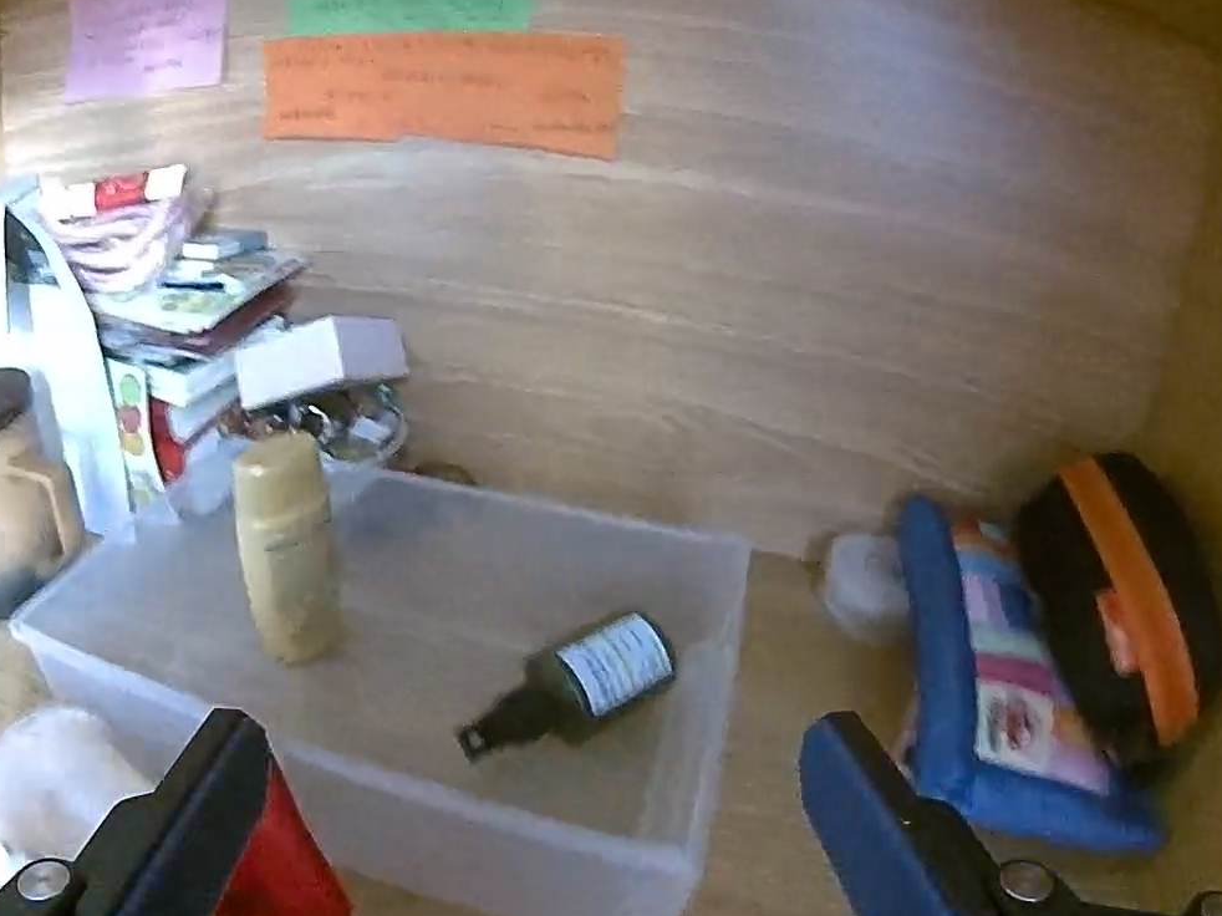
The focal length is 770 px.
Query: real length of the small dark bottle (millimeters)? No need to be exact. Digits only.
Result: 92
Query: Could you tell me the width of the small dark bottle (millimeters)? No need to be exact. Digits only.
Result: 39
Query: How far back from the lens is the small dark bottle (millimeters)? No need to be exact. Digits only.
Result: 300
